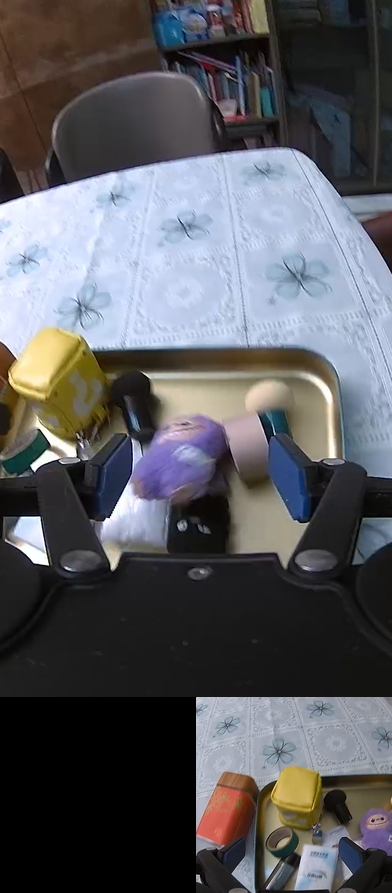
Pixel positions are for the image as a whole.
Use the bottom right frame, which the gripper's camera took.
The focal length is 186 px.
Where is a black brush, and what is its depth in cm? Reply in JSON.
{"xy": [338, 805], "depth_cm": 28.8}
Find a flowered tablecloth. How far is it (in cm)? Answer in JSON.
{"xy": [289, 719], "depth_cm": 43.4}
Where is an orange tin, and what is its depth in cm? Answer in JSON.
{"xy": [227, 813], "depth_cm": 25.7}
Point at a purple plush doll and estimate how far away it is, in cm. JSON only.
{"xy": [379, 830], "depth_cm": 24.2}
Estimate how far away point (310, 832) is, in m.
0.30
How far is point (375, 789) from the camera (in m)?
0.32
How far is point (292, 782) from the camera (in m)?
0.26
